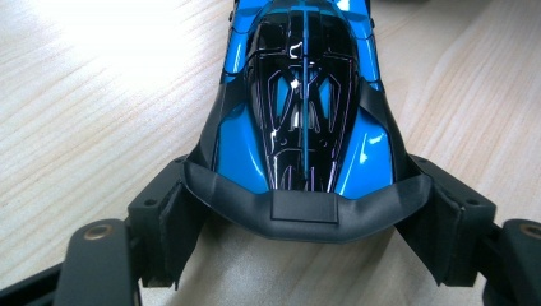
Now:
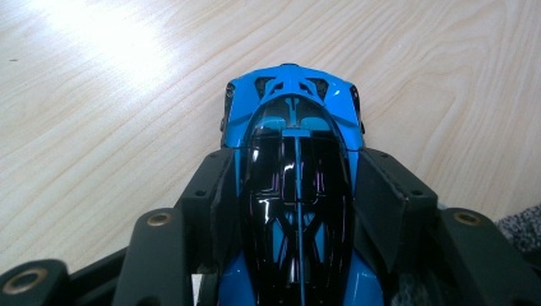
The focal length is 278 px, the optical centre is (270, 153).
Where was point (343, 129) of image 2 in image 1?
[352, 23]
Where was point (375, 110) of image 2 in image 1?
[387, 29]
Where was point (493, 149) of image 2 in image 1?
[510, 65]
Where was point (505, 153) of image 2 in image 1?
[524, 69]
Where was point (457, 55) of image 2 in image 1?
out of view
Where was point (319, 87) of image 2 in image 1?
out of view
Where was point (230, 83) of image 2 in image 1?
out of view
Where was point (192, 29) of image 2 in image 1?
out of view
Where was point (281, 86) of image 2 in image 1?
out of view
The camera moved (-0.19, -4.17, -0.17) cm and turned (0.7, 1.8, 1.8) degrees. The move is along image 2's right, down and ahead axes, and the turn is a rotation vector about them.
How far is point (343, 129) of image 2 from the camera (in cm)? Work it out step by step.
In image 1: (352, 23)
Lens distortion: small
With the camera's turn undone = (352, 23) rotated by (-0.7, -1.8, -1.8) degrees = (338, 26)
Disparity in y = 26 - 129 = -103 px
Pixels from centre = 26 - 153 = -127 px
Depth = (focal length × move down - pixels from centre × move ahead) / disparity = (278 × (-4.17) - (-127) × (-0.17)) / (-103) = (-1159.26 - 21.59) / (-103) = -1180.85 / (-103) = 11.5 cm
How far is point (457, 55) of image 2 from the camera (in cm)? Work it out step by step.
In image 1: out of view, so can't triangulate
Estimated depth ≈ 19.1 cm
